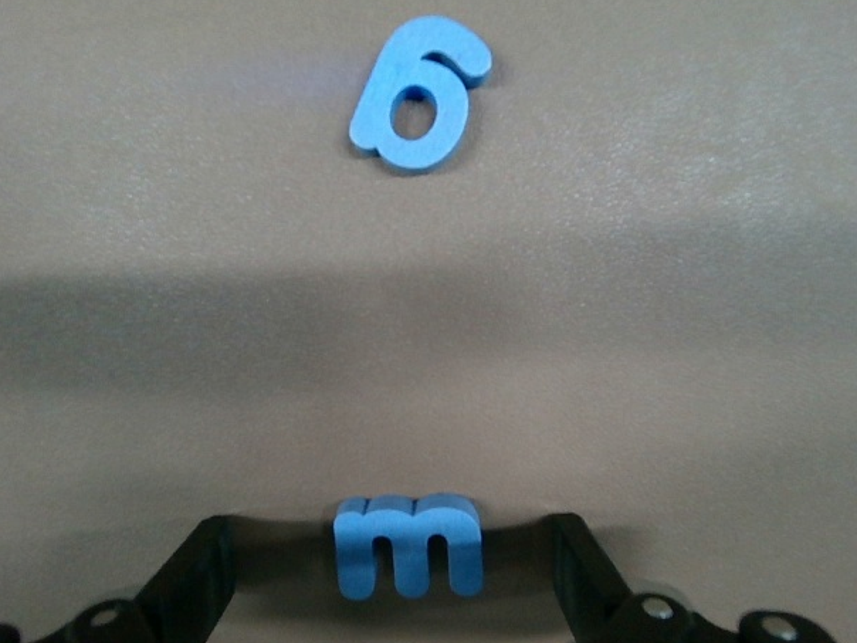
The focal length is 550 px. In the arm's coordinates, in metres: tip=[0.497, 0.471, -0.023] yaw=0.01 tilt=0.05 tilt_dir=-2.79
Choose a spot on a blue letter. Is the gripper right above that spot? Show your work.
Blue letter: at (433, 58)
Going straight down, the gripper lands at: (395, 524)
Error right in the picture ≈ 0.014 m
Error up in the picture ≈ 0.124 m
Picture right, in the arm's axes = (cos(yaw), sin(yaw)) = (cos(0.01), sin(0.01)) = (1.000, 0.010)
Picture up, in the arm's axes = (-sin(yaw), cos(yaw)) = (-0.010, 1.000)
Move = error right * picture right + error up * picture up = 0.014 * (1.000, 0.010) + 0.124 * (-0.010, 1.000) = (0.013, 0.124) m
Goal = tip + move = (0.497, 0.471) + (0.013, 0.124) = (0.510, 0.595) m
Length of the move = sqrt(0.013^2 + 0.124^2) = 0.125 m
Lined up (within 0.02 m)? 0.125 >= 0.02, so no
